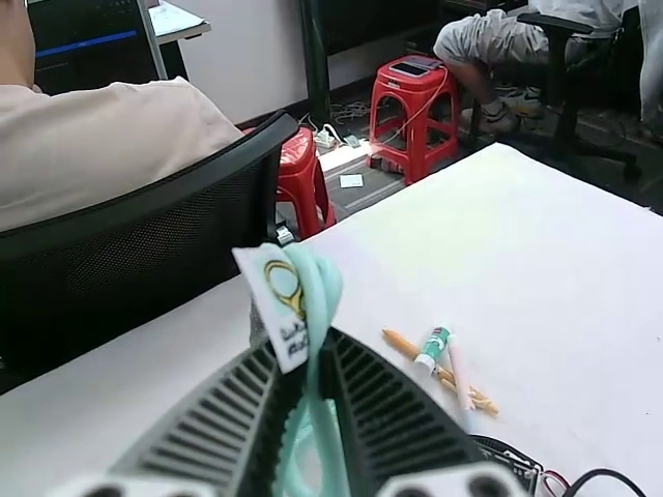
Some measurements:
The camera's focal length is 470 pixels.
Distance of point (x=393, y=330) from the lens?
Around 0.539 m
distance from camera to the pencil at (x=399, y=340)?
Around 0.519 m
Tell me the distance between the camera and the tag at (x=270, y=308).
Around 0.115 m
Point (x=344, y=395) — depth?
Around 0.103 m
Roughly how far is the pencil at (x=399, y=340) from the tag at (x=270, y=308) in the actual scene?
Around 0.423 m
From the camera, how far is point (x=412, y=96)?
Around 1.906 m
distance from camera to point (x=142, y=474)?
Around 0.081 m
